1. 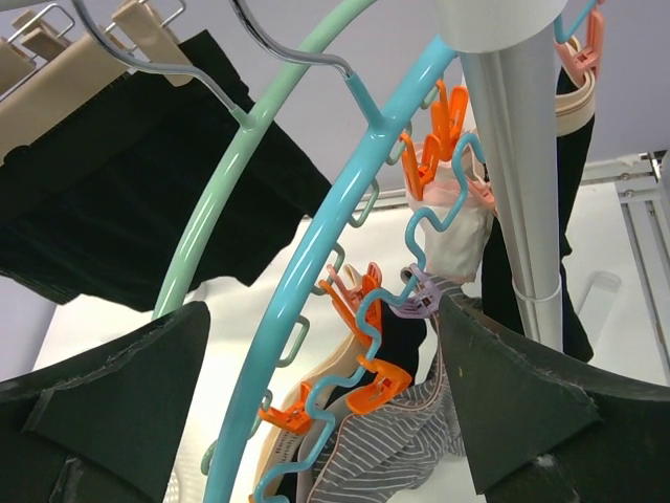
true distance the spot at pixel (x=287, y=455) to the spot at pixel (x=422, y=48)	44.9 cm.
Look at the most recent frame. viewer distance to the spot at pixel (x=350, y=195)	13.7 cm.
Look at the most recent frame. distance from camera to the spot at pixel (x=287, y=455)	26.4 cm.
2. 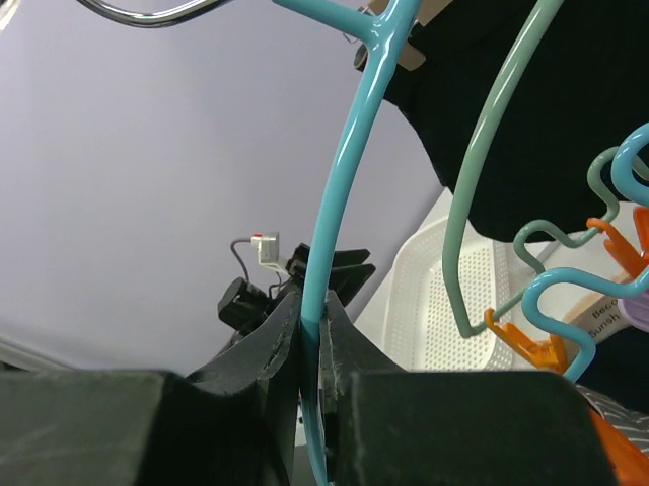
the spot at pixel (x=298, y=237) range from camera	95.2 cm.
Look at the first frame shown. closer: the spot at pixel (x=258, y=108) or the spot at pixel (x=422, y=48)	The spot at pixel (x=258, y=108).
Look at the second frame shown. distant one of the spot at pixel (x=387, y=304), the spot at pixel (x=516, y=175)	The spot at pixel (x=387, y=304).
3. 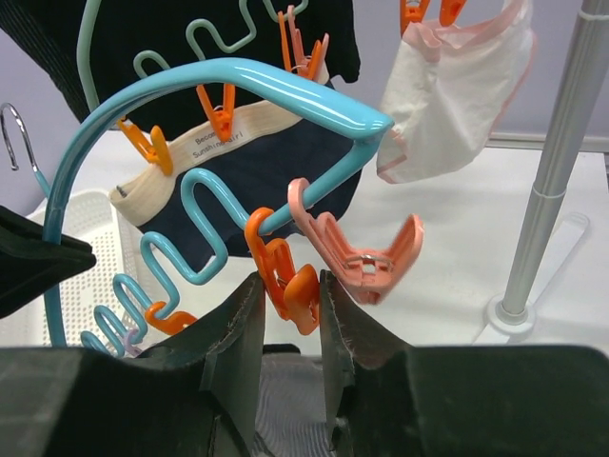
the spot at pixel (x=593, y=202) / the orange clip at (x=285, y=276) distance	60.1 cm.
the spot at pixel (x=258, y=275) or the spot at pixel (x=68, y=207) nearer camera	The spot at pixel (x=258, y=275).
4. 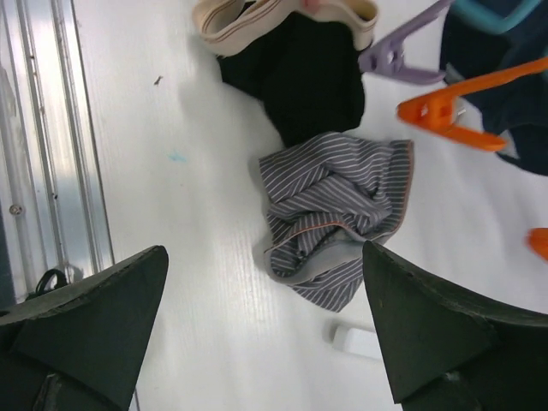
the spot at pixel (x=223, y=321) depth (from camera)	37.1 cm.
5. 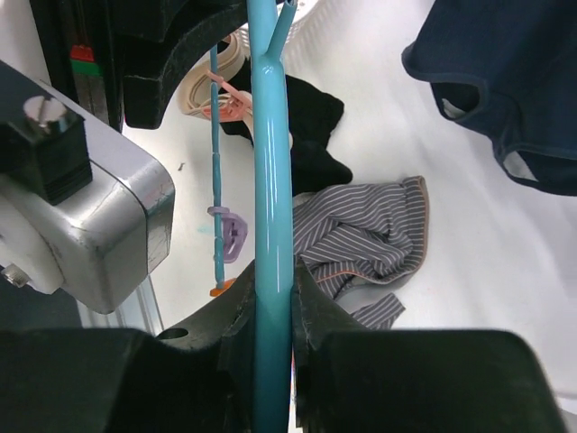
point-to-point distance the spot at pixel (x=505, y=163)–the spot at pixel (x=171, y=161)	38.2 cm.
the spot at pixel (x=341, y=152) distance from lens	46.5 cm.
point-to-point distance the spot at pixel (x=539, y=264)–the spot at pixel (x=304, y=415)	51.4 cm.
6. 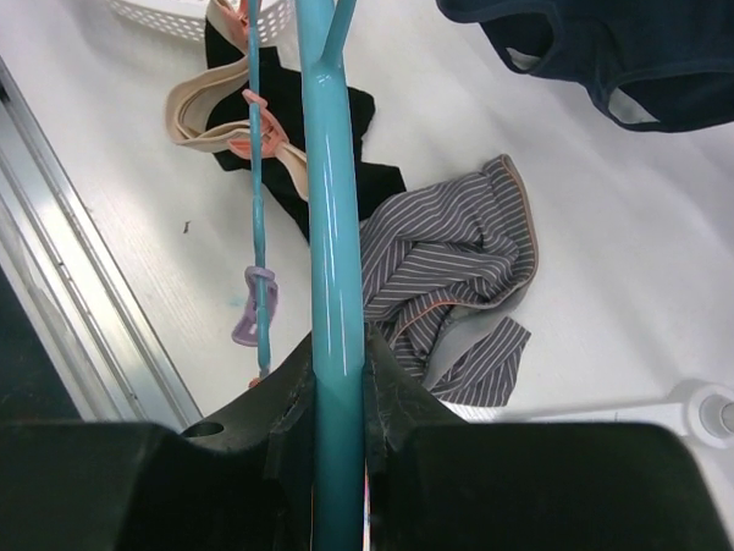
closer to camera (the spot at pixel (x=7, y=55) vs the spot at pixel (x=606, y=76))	The spot at pixel (x=606, y=76).
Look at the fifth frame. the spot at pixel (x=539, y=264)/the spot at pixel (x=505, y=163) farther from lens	The spot at pixel (x=539, y=264).
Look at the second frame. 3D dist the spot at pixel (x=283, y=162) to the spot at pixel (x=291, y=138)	5.7 cm.
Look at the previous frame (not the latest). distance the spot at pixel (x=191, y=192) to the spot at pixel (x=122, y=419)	43.3 cm.
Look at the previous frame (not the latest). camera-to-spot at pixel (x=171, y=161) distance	44.9 cm.
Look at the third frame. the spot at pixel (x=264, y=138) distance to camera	38.0 cm.
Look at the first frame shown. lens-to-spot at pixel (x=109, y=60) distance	26.6 cm.
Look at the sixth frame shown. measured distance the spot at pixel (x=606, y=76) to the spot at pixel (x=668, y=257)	22.0 cm.
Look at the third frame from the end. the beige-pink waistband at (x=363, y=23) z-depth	23.1 cm.
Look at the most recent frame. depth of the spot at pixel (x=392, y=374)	10.2 cm.
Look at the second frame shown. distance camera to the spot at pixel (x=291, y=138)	89.6 cm.
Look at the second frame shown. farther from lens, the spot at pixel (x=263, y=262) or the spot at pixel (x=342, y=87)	The spot at pixel (x=342, y=87).
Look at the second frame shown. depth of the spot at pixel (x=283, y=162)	90.2 cm.
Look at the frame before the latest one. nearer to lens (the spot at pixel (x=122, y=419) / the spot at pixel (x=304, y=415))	The spot at pixel (x=122, y=419).
